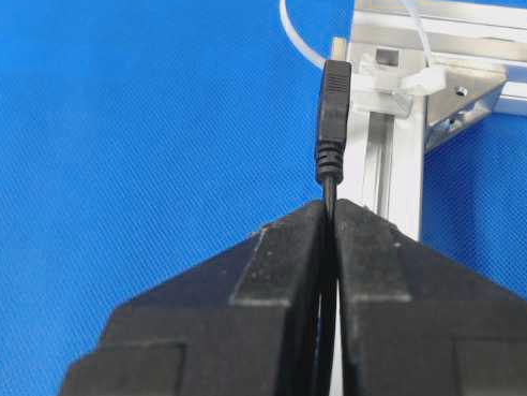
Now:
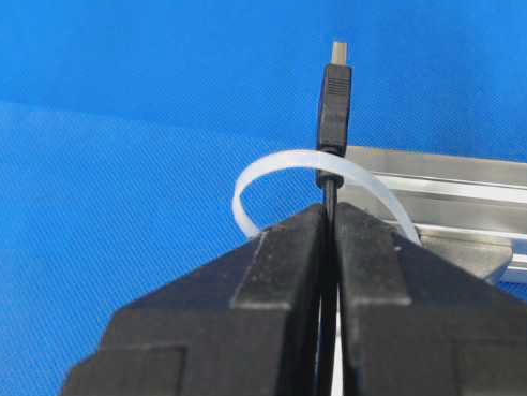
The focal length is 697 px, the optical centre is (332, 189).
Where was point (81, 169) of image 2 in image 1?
[137, 19]
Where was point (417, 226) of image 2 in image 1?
[427, 53]
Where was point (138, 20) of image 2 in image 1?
out of view
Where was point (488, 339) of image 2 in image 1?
on the gripper
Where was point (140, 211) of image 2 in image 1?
[189, 53]
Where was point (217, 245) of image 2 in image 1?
[256, 80]
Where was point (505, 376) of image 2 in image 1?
on the gripper
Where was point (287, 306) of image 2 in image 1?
on the gripper
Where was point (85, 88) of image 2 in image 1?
out of view
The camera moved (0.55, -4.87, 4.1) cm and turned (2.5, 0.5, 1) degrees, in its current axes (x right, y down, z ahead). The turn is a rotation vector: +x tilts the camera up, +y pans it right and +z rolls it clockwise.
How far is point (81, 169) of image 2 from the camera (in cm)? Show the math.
In image 1: (137, 19)
Lens distortion: small
With the camera's turn undone = (137, 19) rotated by (-2.5, -0.5, -1) degrees = (130, 54)
Disparity in y = 54 − 169 = -115 px
Pixels from centre = 54 − 189 = -135 px
Depth = (focal length × move down − pixels from centre × move ahead) / disparity = (697 × (-4.87) − (-135) × 4.1) / (-115) = (-3394.39 − (-553.5)) / (-115) = -2840.89 / (-115) = 24.7 cm
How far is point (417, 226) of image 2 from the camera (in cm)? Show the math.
In image 1: (427, 53)
Lens distortion: small
With the camera's turn undone = (427, 53) rotated by (-2.5, -0.5, -1) degrees = (418, 83)
Disparity in y = 83 − 226 = -143 px
Pixels from centre = 83 − 189 = -106 px
Depth = (focal length × move down − pixels from centre × move ahead) / disparity = (697 × (-4.87) − (-106) × 4.1) / (-143) = (-3394.39 − (-434.6)) / (-143) = -2959.79 / (-143) = 20.7 cm
